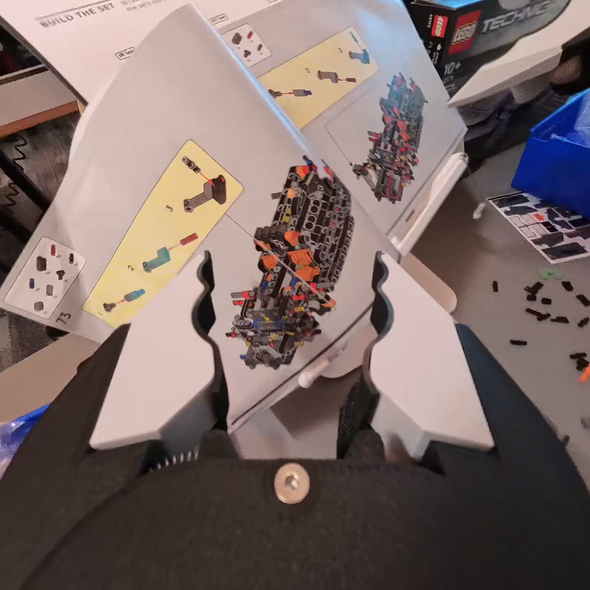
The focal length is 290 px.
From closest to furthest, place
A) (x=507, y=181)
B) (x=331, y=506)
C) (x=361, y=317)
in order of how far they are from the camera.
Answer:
(x=331, y=506), (x=361, y=317), (x=507, y=181)

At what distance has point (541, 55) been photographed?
7.06 inches

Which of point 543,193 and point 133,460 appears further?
point 543,193

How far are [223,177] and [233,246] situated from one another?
0.039 m

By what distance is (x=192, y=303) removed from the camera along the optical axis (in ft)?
0.317

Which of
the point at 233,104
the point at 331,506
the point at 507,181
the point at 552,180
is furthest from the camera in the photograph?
the point at 507,181

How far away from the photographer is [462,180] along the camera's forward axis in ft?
1.794

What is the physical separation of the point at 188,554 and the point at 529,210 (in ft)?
2.059

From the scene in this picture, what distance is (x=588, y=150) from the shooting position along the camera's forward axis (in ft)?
1.317

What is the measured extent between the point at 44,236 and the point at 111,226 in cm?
4.6

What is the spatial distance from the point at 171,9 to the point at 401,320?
0.239 m

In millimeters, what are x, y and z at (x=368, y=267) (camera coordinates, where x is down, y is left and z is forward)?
(-18, -47, 184)

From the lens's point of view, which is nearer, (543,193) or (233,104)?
(233,104)

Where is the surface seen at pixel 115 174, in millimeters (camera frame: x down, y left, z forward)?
(-68, 100, 158)

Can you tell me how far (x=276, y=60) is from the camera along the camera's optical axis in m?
0.202

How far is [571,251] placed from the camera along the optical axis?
42.9cm

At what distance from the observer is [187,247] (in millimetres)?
174

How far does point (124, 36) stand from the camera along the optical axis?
0.161m

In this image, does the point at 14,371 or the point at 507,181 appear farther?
the point at 507,181

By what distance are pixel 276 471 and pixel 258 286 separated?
0.448 feet

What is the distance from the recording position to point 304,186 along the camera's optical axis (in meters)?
0.167

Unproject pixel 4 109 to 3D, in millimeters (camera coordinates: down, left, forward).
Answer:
(-717, 1119, 1073)

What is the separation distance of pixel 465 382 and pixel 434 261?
418 millimetres
